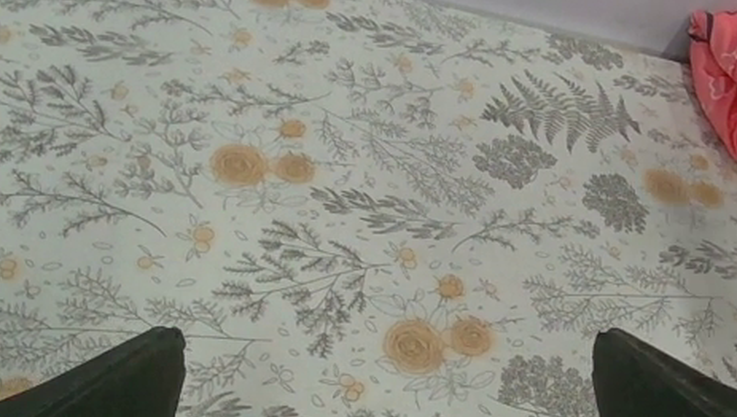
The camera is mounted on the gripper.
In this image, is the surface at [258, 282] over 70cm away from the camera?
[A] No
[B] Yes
[A]
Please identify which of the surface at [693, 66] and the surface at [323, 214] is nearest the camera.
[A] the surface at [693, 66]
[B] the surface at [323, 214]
[B]
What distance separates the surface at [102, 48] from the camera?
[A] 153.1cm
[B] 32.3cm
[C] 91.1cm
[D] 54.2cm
[D]
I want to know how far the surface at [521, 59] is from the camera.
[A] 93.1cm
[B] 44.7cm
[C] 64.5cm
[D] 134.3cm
[C]
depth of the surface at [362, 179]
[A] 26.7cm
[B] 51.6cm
[B]
